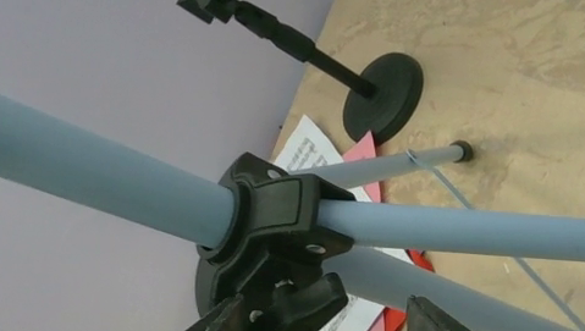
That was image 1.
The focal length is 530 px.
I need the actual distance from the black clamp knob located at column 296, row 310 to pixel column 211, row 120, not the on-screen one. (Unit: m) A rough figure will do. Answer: 0.61 meters.
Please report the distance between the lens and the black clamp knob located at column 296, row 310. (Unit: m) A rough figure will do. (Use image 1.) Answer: 0.15 meters.
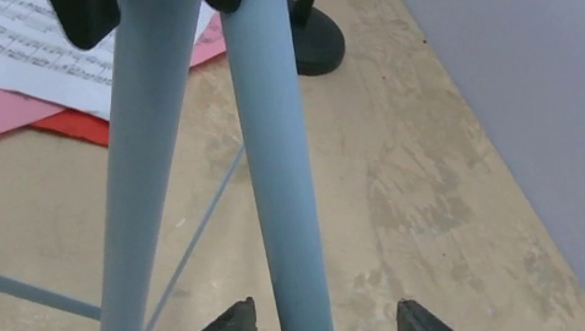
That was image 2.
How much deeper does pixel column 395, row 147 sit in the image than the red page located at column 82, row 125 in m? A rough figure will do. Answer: 0.09 meters.
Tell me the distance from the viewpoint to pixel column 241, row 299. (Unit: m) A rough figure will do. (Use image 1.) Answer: 0.14 meters.
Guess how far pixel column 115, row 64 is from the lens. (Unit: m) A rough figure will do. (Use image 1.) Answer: 0.67 meters.
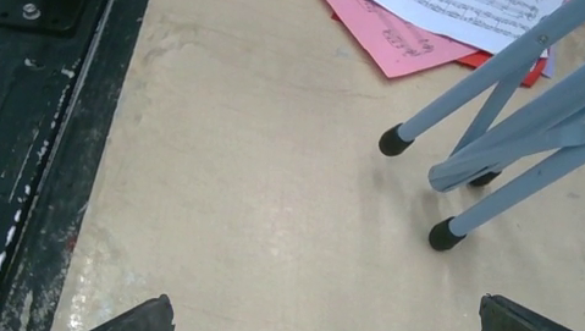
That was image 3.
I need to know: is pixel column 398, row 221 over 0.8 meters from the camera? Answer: No.
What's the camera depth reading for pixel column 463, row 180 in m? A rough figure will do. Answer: 0.35 meters.
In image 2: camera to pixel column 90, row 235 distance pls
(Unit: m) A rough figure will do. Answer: 0.34 meters.
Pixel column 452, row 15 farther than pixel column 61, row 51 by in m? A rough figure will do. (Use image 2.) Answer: 0.16 meters.
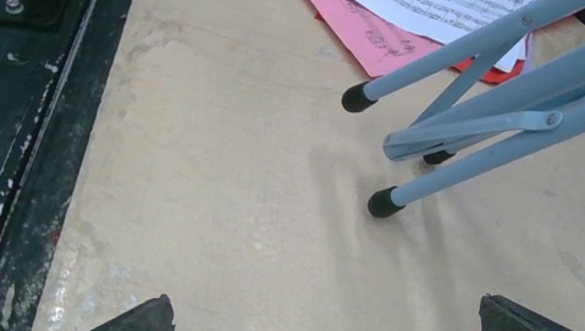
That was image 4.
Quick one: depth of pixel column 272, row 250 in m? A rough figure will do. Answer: 0.37 meters.
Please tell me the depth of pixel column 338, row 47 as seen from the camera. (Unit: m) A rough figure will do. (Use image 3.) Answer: 0.49 meters.
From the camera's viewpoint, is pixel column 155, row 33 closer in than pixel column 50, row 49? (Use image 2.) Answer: Yes.
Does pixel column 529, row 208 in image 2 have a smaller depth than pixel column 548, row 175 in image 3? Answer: No.
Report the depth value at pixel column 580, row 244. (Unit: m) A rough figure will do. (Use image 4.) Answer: 0.40 meters.
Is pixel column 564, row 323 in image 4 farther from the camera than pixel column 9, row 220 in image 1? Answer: No.
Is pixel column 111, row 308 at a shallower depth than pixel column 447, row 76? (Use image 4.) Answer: Yes.
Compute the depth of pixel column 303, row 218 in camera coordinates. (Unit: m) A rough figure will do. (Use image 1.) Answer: 0.14 meters.
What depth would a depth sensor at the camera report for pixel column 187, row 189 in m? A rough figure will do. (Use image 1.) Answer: 0.15 meters.
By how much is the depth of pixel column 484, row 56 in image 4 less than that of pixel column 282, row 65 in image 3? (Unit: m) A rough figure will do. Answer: 0.17 meters.
